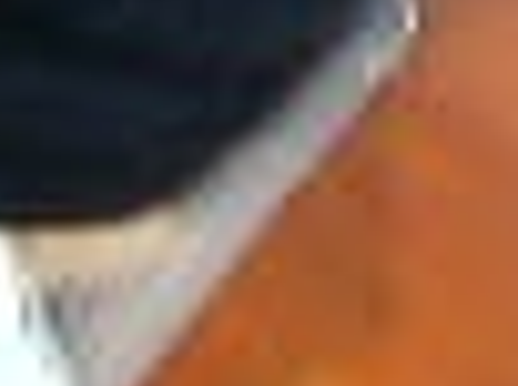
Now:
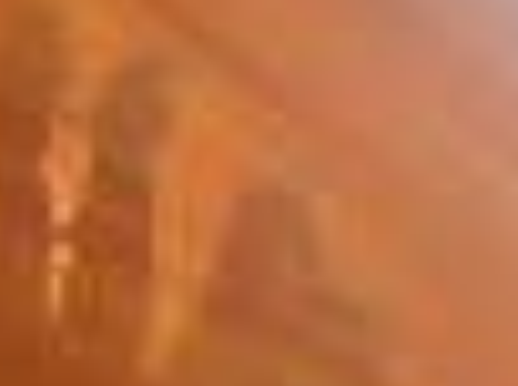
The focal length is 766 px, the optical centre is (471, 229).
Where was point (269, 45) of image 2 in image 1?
out of view
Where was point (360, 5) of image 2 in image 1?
out of view
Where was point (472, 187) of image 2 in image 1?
out of view
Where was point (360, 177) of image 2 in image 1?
out of view
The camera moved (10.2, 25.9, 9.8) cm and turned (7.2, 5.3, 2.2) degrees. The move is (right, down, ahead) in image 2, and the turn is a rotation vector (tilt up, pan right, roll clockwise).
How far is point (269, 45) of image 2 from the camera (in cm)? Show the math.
Match in image 1: out of view, so can't triangulate
Estimated depth ≈ 23.3 cm
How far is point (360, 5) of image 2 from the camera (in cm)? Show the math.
Match in image 1: out of view, so can't triangulate
Estimated depth ≈ 24.6 cm
